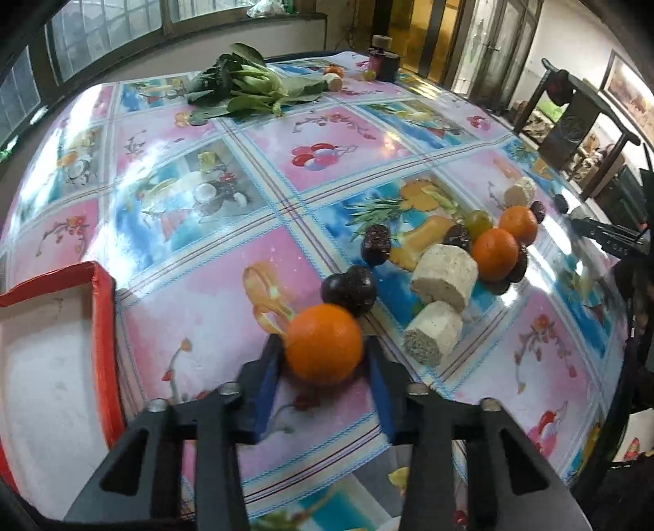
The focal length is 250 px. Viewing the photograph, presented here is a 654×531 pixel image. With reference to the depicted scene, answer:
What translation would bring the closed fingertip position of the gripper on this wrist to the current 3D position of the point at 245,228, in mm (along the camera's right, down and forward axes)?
(-53, -67, 32)

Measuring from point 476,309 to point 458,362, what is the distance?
0.040 meters

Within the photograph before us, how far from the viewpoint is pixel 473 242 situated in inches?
6.03

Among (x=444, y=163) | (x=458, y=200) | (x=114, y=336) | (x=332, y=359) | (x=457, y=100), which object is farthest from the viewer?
(x=457, y=100)

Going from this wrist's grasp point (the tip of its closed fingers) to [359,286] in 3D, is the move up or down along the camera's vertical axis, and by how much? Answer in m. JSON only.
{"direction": "up", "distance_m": 0.030}

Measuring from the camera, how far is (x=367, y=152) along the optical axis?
213mm

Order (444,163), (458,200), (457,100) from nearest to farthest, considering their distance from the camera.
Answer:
(458,200), (444,163), (457,100)

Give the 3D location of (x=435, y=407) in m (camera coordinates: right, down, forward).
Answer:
(0.034, 0.041, 0.065)

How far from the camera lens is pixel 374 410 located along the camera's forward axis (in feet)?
0.371

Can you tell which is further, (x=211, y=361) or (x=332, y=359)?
(x=211, y=361)

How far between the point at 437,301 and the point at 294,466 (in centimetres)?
11.2

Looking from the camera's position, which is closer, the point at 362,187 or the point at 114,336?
the point at 114,336

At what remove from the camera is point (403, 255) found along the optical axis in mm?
159

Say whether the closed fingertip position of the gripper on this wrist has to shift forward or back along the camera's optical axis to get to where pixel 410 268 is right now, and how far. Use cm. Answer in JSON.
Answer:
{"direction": "forward", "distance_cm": 2.4}

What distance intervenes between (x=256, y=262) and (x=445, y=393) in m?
0.135

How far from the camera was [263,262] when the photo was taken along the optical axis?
0.150 metres

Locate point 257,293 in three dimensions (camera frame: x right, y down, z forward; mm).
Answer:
(-38, 10, 140)

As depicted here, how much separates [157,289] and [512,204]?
1.005ft

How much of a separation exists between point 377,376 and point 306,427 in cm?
5.0

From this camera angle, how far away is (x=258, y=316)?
0.134 metres

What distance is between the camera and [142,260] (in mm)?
147

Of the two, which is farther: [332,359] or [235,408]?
[332,359]

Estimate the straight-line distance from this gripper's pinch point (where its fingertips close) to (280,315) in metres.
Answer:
0.028

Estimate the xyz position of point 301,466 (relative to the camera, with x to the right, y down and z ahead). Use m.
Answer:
(-0.011, 0.093, 0.097)

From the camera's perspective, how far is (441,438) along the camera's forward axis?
5.2 centimetres

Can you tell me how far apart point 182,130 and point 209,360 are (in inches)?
10.80

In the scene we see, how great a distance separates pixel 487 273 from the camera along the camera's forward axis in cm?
13.9
